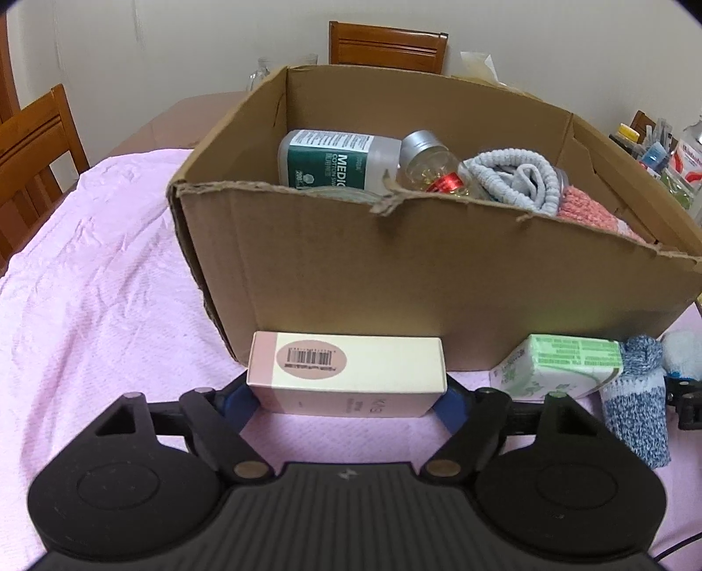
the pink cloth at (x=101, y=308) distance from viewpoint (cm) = 17.0
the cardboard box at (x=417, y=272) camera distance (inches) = 4.0
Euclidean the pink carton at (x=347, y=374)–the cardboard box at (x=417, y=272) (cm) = 4.7
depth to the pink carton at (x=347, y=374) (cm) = 12.1
